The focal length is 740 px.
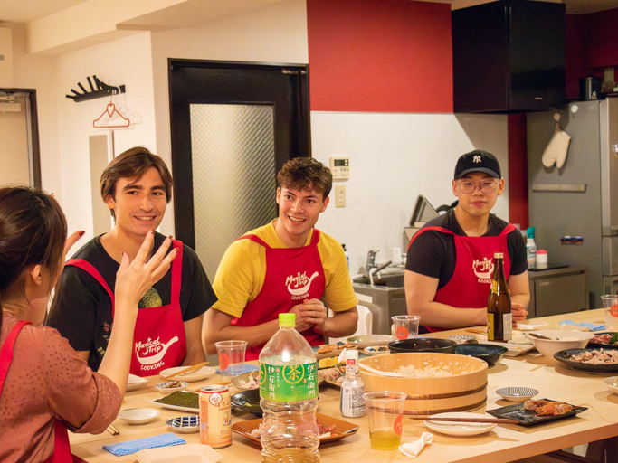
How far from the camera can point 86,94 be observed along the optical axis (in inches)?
194

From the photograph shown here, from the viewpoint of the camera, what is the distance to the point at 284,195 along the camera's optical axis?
308 cm

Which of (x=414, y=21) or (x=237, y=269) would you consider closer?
(x=237, y=269)

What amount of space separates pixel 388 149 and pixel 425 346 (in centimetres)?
299

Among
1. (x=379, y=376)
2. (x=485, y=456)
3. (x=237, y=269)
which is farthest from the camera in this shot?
(x=237, y=269)

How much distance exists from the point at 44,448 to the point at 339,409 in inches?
32.8

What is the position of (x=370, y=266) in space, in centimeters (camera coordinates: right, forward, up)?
(41, 498, -23)

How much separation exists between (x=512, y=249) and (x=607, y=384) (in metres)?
1.30

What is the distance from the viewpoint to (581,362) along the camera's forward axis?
2323 mm

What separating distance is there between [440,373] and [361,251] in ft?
9.83

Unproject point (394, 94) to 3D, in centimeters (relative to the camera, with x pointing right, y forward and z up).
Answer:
(61, 527, 98)

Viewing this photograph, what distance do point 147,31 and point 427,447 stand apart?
321cm

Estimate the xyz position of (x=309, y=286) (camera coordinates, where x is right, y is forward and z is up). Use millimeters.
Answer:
(0, 3150, -233)

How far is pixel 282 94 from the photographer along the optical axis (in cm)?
481

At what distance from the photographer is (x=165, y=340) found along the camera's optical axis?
2648 mm

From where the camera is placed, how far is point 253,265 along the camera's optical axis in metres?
3.02

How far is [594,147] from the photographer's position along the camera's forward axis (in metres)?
5.28

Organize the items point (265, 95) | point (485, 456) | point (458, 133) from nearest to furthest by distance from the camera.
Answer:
point (485, 456) < point (265, 95) < point (458, 133)

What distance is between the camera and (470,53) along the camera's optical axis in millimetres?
5431

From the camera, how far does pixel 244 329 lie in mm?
2965

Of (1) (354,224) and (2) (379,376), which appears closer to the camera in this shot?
(2) (379,376)

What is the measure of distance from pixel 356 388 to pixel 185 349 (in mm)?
962
